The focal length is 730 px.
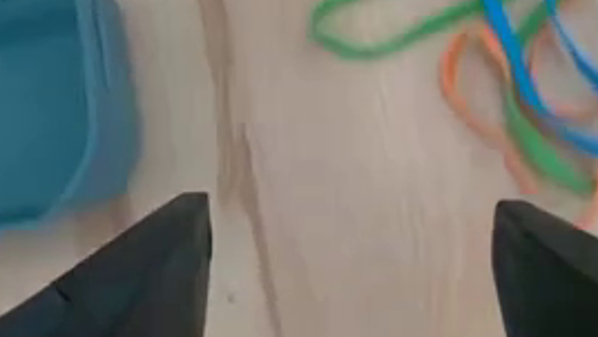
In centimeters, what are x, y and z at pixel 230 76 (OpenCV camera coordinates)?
(-2.5, -3.4, 26.2)

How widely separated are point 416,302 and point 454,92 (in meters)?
0.071

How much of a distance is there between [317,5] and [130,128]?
80 mm

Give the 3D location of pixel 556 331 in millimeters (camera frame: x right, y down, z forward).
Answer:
(31, 19, 88)

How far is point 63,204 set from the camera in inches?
8.19

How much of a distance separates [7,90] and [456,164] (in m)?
0.171

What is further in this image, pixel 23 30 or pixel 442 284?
pixel 23 30

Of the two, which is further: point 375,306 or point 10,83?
point 10,83

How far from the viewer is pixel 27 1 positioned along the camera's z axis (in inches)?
10.65

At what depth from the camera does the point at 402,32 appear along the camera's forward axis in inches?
9.90

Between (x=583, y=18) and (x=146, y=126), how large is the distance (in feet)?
0.520

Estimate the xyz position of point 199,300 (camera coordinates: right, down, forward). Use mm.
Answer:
(-13, 17, 97)

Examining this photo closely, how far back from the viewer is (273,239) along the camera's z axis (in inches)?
10.02

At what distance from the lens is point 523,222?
3.83 inches

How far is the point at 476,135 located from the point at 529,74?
2.7cm

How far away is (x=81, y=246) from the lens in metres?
0.268

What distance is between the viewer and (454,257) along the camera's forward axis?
0.243 meters

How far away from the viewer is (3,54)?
277 mm

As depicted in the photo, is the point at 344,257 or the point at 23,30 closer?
the point at 344,257

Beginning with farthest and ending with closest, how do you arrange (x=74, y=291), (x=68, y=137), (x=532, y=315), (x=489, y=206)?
1. (x=68, y=137)
2. (x=489, y=206)
3. (x=532, y=315)
4. (x=74, y=291)

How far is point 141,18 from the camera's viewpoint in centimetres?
27.0

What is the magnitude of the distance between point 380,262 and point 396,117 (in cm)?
5.0

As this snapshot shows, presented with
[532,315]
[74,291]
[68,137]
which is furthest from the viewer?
[68,137]
